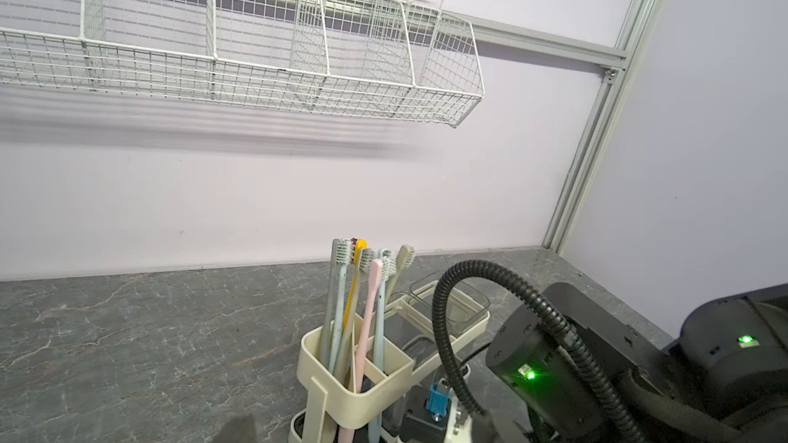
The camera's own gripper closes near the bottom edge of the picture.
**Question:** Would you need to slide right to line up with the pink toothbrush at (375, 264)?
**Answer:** yes

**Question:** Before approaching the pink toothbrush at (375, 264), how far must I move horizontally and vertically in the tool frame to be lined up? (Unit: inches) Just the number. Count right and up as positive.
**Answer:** [0.5, -3.8]

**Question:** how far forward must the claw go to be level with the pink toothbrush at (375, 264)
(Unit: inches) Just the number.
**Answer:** 8.3

